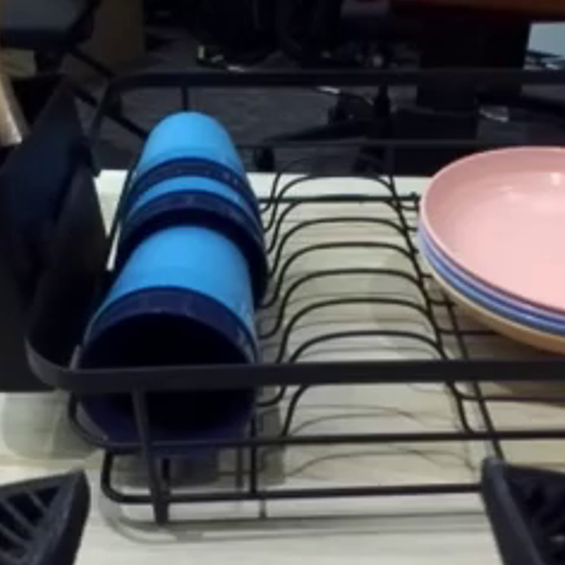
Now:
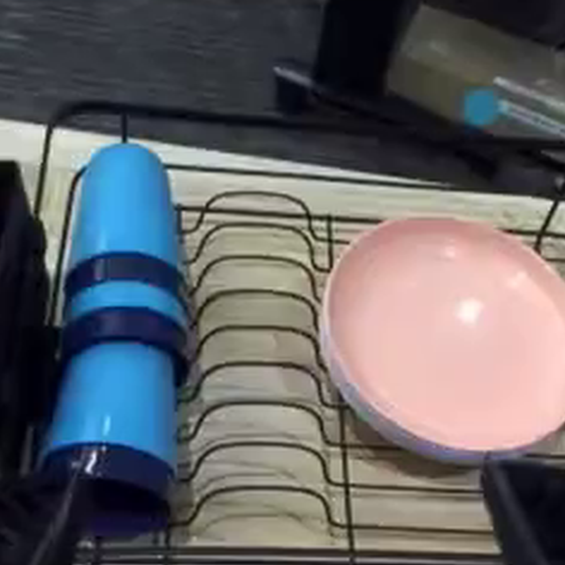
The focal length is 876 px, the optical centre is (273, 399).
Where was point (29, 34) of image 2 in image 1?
hidden
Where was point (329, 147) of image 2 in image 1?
hidden
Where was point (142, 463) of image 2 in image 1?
[211, 308]
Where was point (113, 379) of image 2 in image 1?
[174, 249]
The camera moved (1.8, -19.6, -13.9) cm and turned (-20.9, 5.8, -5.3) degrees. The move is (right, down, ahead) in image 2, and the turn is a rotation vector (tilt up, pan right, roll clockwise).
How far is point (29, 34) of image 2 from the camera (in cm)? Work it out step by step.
Same point in image 1: hidden, so can't triangulate
Estimated depth ≈ 204.6 cm
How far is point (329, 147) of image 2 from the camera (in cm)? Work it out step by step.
Same point in image 1: hidden, so can't triangulate
Estimated depth ≈ 195.3 cm
